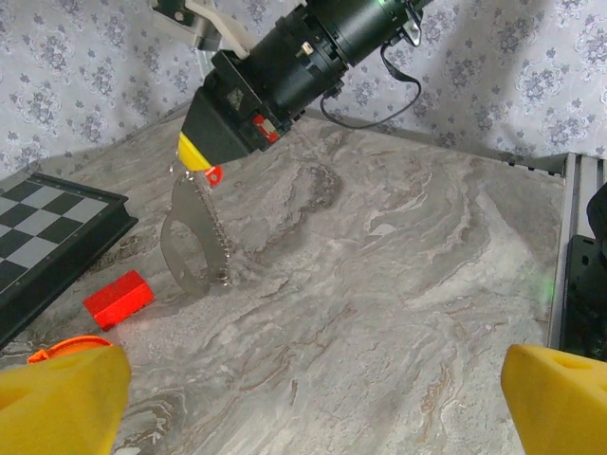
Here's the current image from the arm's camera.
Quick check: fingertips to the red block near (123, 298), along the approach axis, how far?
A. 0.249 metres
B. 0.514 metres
A.
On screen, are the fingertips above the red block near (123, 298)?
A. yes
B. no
B.
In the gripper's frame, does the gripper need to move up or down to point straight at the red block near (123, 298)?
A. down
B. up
A.
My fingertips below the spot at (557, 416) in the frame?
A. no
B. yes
A.
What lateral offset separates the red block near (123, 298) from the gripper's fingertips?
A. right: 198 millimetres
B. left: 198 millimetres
B.
